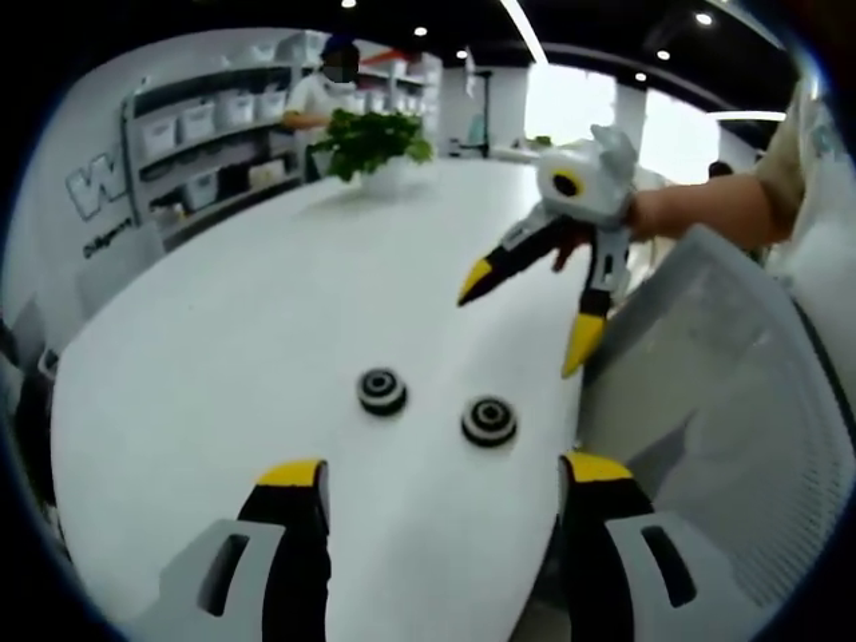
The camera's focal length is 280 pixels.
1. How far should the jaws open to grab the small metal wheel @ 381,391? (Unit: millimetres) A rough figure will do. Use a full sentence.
For the small metal wheel @ 381,391, the width is 41 millimeters.
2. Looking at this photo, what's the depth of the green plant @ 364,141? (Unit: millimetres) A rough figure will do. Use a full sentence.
From the lens, the green plant @ 364,141 is about 641 millimeters away.
